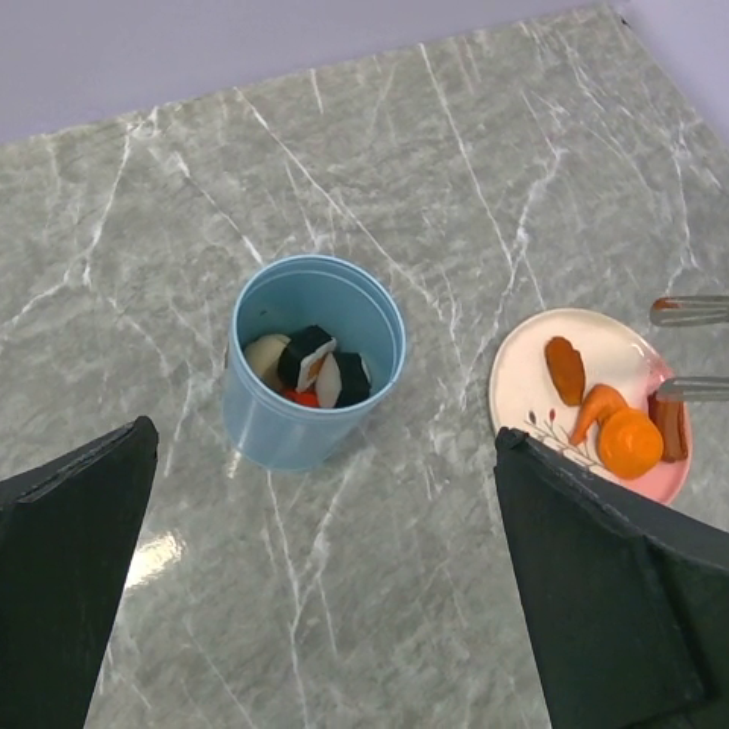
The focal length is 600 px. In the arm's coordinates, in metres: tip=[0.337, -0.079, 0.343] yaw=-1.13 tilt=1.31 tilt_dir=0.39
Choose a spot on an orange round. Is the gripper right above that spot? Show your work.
Orange round: at (631, 442)
Where the gripper would land: (246, 570)
Error right in the picture: about 0.319 m
Error up in the picture: about 0.114 m
Picture right, in the arm's axes = (cos(yaw), sin(yaw)) = (cos(-1.13), sin(-1.13)) = (0.427, -0.904)
Picture up, in the arm's axes = (-sin(yaw), cos(yaw)) = (0.904, 0.427)
Move = error right * picture right + error up * picture up = 0.319 * (0.427, -0.904) + 0.114 * (0.904, 0.427) = (0.239, -0.240) m
Goal = tip + move = (0.337, -0.079) + (0.239, -0.240) = (0.576, -0.319) m
Distance to move = sqrt(0.239^2 + (-0.240)^2) = 0.339 m
Lined up (within 0.02 m)? 0.339 >= 0.02, so no
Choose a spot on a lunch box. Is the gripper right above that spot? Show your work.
Lunch box: at (274, 433)
Where the gripper would land: (246, 570)
Error right in the picture: about 0.005 m
Error up in the picture: about 0.077 m
Picture right, in the arm's axes = (cos(yaw), sin(yaw)) = (cos(-1.13), sin(-1.13)) = (0.427, -0.904)
Picture up, in the arm's axes = (-sin(yaw), cos(yaw)) = (0.904, 0.427)
Move = error right * picture right + error up * picture up = 0.005 * (0.427, -0.904) + 0.077 * (0.904, 0.427) = (0.072, 0.028) m
Goal = tip + move = (0.337, -0.079) + (0.072, 0.028) = (0.409, -0.051) m
Distance to move = sqrt(0.072^2 + 0.028^2) = 0.077 m
Lined up (within 0.02 m)? 0.077 >= 0.02, so no
